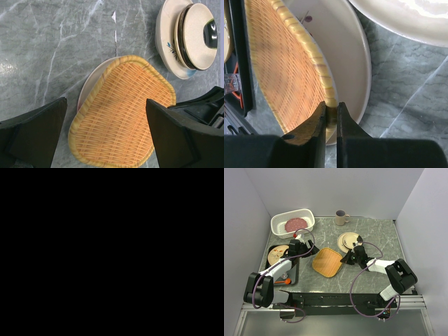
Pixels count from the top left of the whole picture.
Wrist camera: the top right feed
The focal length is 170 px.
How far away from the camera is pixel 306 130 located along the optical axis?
8.4 cm

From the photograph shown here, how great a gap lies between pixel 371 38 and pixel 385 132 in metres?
0.095

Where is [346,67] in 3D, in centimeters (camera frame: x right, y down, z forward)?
(1.1, -1.8, 18.8)

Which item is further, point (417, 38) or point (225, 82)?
point (225, 82)

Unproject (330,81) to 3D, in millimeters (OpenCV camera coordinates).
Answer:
(-4, -2, 126)

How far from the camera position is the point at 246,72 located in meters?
0.402

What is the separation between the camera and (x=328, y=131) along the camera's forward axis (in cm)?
11.0

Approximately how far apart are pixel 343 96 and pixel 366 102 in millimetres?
36

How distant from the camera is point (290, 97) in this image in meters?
0.240

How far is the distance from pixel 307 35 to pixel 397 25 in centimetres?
7.0

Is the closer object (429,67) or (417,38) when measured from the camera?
(417,38)

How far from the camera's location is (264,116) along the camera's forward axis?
394 mm

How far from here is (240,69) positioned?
389 millimetres

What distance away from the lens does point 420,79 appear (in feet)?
0.446

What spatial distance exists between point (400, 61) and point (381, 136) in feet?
0.260

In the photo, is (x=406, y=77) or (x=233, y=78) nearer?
(x=406, y=77)

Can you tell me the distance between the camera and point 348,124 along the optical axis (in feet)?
0.301

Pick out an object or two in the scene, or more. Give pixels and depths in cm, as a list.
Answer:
- white plate (340, 56): 19.2 cm
